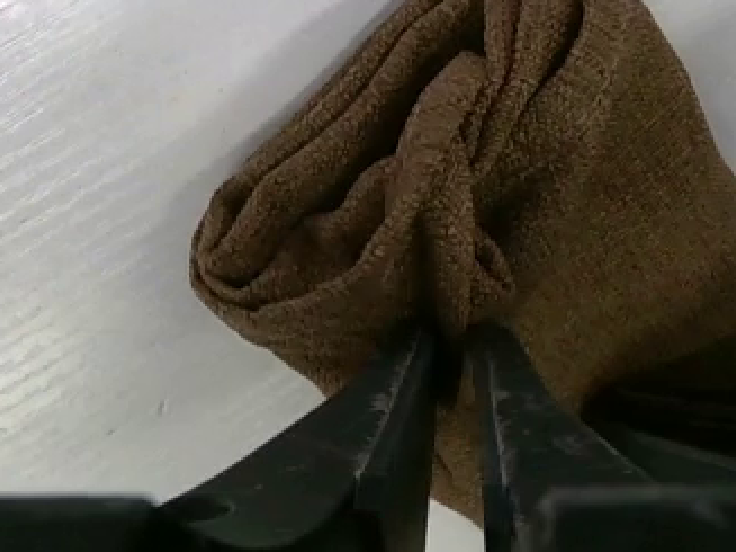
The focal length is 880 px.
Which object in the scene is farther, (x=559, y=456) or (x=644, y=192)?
(x=644, y=192)

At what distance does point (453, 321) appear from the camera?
0.140m

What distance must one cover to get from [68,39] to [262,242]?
0.139 feet

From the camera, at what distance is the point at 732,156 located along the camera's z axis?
17.6 centimetres

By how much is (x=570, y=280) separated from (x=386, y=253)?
4.0cm

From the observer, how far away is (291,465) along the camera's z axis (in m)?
0.092

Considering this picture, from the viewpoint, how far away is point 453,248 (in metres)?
0.135

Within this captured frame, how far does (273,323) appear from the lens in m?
0.143

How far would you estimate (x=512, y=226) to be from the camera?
147 millimetres

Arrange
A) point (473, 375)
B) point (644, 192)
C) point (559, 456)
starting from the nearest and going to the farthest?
point (559, 456) → point (473, 375) → point (644, 192)

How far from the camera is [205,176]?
0.155 meters

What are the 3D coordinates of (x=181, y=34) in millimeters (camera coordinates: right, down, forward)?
(-29, -38, 144)

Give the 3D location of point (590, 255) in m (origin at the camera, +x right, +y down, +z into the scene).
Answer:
(0.040, -0.004, 0.156)

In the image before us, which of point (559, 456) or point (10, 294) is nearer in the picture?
point (559, 456)

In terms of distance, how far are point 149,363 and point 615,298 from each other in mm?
87

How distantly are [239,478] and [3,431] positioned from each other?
0.095m

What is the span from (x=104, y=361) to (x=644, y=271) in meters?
0.100

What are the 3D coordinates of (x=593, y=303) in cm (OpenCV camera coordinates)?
(4.2, 0.5, 16.2)

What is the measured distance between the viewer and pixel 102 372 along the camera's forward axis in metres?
0.167

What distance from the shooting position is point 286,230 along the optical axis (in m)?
0.148

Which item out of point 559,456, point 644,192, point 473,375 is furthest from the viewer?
point 644,192
